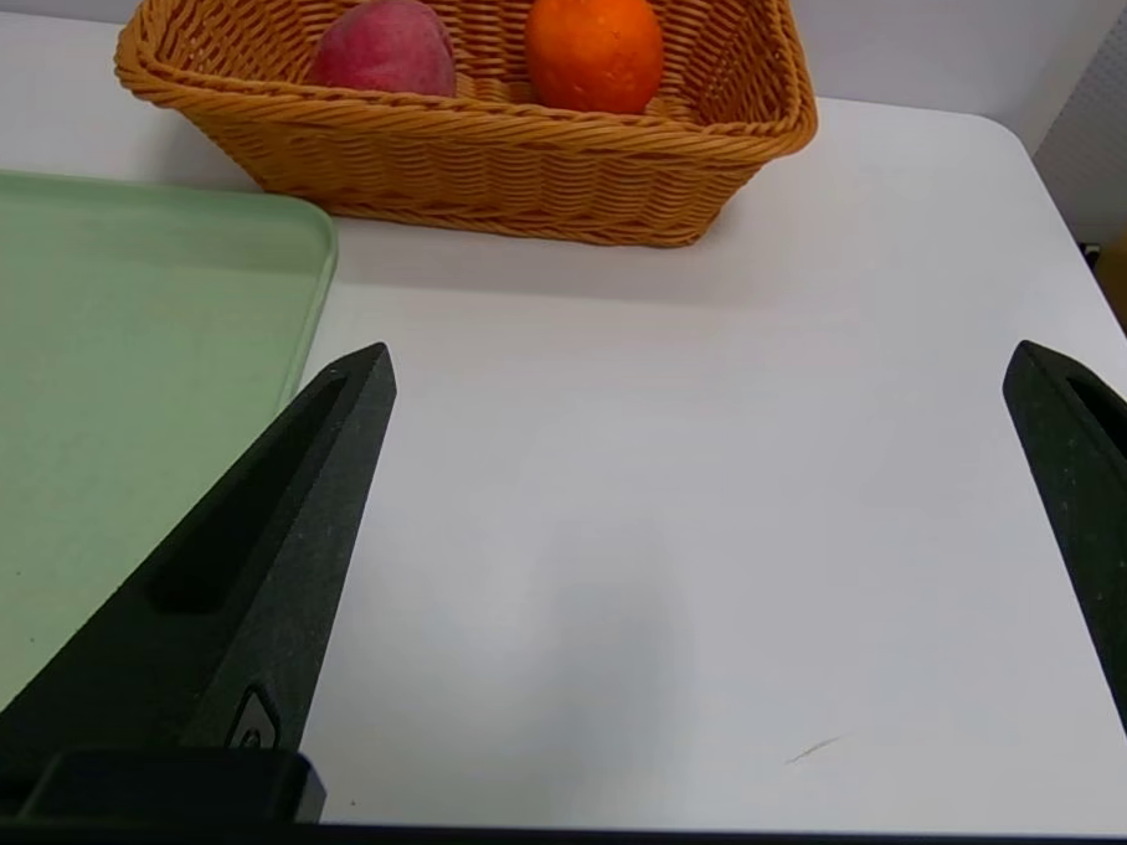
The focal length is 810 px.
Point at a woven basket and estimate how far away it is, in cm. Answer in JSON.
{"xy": [479, 160], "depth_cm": 35.5}
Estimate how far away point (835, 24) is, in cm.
49.6
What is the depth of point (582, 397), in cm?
35.0
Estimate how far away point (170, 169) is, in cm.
41.1
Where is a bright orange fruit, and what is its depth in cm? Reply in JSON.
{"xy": [596, 40], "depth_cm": 39.5}
